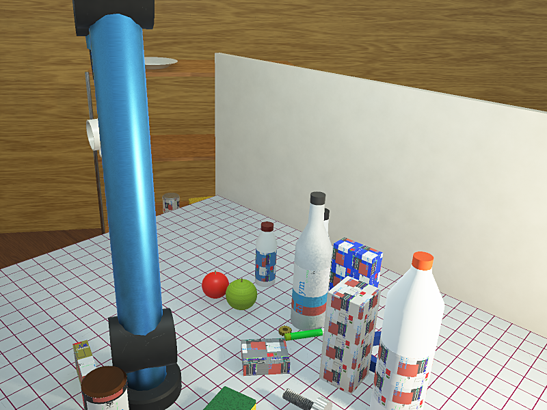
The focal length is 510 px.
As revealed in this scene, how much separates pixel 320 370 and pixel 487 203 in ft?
1.690

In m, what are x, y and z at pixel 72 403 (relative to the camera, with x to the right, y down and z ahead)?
(-0.346, 0.342, 0.882)

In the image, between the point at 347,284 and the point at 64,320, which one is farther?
the point at 64,320

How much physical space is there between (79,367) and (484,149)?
898 millimetres

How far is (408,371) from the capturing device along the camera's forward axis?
0.804 metres

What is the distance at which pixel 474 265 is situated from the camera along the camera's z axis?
117.1 cm

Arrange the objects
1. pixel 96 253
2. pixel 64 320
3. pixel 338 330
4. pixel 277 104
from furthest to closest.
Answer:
pixel 277 104 → pixel 96 253 → pixel 64 320 → pixel 338 330

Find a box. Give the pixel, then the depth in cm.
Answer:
(349,333), 88.3 cm

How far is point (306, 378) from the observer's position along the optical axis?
3.154 ft

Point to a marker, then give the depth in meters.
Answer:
(303, 334), 1.060 meters

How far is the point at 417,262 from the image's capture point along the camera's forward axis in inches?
30.03

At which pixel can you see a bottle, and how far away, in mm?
(266, 256), 1205 mm

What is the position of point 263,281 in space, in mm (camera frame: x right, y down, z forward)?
(-24, 186, 1234)

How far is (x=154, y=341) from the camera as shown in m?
0.831

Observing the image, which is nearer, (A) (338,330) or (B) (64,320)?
(A) (338,330)

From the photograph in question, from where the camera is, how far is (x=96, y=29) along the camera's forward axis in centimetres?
70.1

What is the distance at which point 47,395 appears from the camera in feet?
2.936

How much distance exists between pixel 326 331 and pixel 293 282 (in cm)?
18.1

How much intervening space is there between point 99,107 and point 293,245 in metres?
0.808

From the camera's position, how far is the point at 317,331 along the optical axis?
107.0cm
